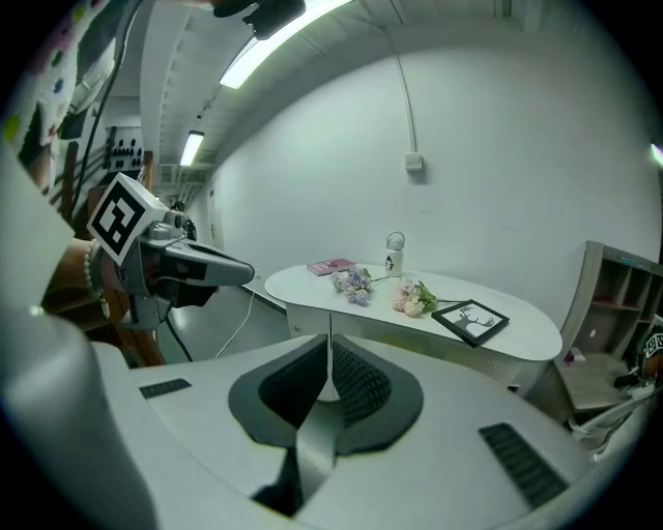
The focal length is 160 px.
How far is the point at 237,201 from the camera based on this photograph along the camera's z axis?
1961 mm

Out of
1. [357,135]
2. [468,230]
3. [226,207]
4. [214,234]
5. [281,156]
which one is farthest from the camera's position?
[214,234]

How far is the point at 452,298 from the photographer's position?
0.47 m

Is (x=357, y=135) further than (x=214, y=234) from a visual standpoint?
No

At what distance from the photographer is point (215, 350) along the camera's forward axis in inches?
45.09

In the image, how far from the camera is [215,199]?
8.708ft

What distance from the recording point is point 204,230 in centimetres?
373.3

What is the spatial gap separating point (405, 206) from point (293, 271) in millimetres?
701

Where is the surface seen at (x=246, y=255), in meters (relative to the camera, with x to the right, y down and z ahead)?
(-1.265, -0.085, 2.084)

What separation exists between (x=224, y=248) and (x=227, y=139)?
6.721ft

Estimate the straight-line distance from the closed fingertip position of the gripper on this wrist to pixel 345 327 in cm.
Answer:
57.0

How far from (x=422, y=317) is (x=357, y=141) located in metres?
1.00

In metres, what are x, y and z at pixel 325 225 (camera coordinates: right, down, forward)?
(-0.058, -0.259, 1.108)

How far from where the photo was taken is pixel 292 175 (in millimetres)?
1203

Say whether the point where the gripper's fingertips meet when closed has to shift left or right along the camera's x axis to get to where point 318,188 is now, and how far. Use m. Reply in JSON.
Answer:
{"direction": "left", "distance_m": 0.105}

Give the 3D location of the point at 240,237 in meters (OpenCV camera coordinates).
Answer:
(-1.367, -0.346, 2.093)

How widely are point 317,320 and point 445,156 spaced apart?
972 mm

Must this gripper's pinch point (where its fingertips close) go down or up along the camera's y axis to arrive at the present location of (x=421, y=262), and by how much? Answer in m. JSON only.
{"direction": "up", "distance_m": 0.046}

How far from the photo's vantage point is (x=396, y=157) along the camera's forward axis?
0.73m

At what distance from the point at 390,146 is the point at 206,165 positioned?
378.3cm

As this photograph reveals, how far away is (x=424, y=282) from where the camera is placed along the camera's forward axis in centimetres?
63.8

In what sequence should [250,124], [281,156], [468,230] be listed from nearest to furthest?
[468,230]
[281,156]
[250,124]

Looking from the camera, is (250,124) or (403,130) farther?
(250,124)

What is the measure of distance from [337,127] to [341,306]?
3.692 ft

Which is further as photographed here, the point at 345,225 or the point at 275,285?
the point at 345,225

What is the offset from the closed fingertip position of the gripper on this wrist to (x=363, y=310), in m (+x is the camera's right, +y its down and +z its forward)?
(0.095, 0.096, 0.352)

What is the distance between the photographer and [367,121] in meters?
0.76
